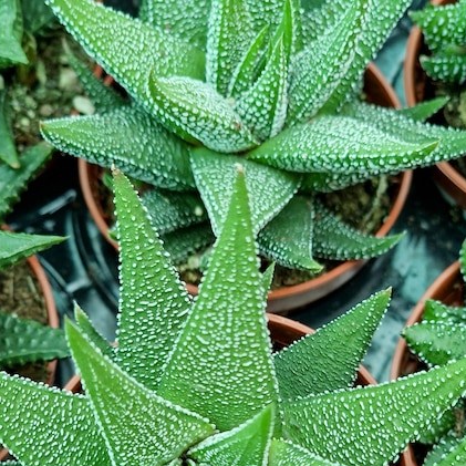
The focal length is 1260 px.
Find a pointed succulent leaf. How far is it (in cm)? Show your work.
Position in the image: (226, 331)
Edges: (215, 424), (241, 172)
Apparent size = √((241 − 215)² + (424 − 172)²) = 253 px
Physical size ≈ 5.3 cm
Depth = focal length × physical size / apparent size = 1260 × 5.3 / 253 = 26.4 cm
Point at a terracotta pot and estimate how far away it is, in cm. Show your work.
Position in the image: (317, 282)
Edges: (101, 229), (403, 203)
Apparent size = √((403 − 101)² + (229 − 203)²) = 303 px
Physical size ≈ 8.8 cm
Depth = focal length × physical size / apparent size = 1260 × 8.8 / 303 = 36.6 cm
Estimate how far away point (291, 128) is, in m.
0.323
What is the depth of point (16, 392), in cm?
26.9
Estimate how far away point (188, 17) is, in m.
0.336
